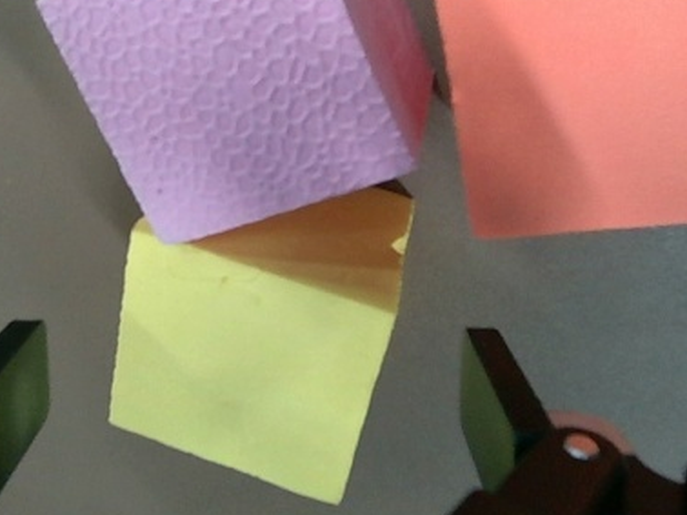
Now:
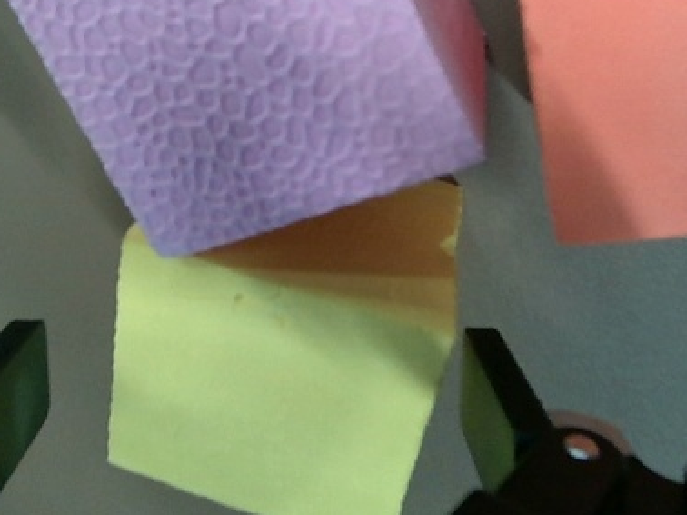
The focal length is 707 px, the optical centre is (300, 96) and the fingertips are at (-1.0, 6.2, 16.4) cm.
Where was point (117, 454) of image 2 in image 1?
[117, 415]
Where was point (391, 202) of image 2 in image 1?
[346, 204]
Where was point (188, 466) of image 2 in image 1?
[177, 426]
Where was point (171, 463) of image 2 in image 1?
[163, 423]
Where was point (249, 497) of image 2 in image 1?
[228, 453]
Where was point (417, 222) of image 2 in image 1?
[369, 224]
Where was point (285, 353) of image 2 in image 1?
[261, 327]
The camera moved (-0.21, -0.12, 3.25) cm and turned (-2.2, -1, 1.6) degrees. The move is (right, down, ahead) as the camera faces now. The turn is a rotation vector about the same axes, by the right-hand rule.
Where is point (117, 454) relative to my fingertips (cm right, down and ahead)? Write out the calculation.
In image 1: (117, 415)
Lens distortion: small
Without the rotation = (117, 415) rotated by (2.2, 1, -1.6) degrees = (141, 386)
Parallax in y = 386 - 454 = -68 px
Pixels from centre = 386 - 96 = 290 px
Depth = (focal length * move down - pixels from centre * move ahead) / parallax = (707 * (-0.12) - 290 * 3.25) / (-68) = (-84.84 - 942.5) / (-68) = -1027.34 / (-68) = 15.1 cm
Right of the camera = (x - centre x) * depth / focal length = (117 - 300) * 15.1 / 707 = -3.9 cm
Down from the camera = (y - centre y) * depth / focal length = (454 - 96) * 15.1 / 707 = 7.6 cm
From the fingertips = (right, down, depth) - fingertips = (-3.9, 7.6, 15.1) - (-1.0, 6.2, 16.4) = (-2.9, 1.4, -1.3) cm
Is that point where the fingertips would close? maybe
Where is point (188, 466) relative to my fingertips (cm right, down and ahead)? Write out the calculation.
In image 1: (177, 426)
Lens distortion: small
Without the rotation = (177, 426) rotated by (2.2, 1, -1.6) degrees = (200, 396)
Parallax in y = 396 - 466 = -70 px
Pixels from centre = 396 - 96 = 300 px
Depth = (focal length * move down - pixels from centre * move ahead) / parallax = (707 * (-0.12) - 300 * 3.25) / (-70) = (-84.84 - 975) / (-70) = -1059.84 / (-70) = 15.1 cm
Right of the camera = (x - centre x) * depth / focal length = (188 - 300) * 15.1 / 707 = -2.4 cm
Down from the camera = (y - centre y) * depth / focal length = (466 - 96) * 15.1 / 707 = 7.9 cm
From the fingertips = (right, down, depth) - fingertips = (-2.4, 7.9, 15.1) - (-1.0, 6.2, 16.4) = (-1.4, 1.7, -1.3) cm
Is that point where the fingertips would close? maybe
